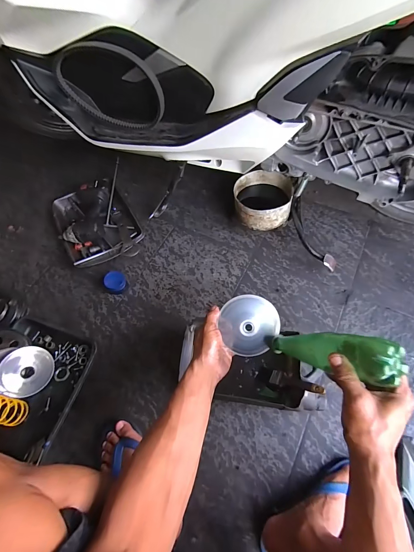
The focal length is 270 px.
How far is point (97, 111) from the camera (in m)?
0.721
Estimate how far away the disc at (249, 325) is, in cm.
51.5
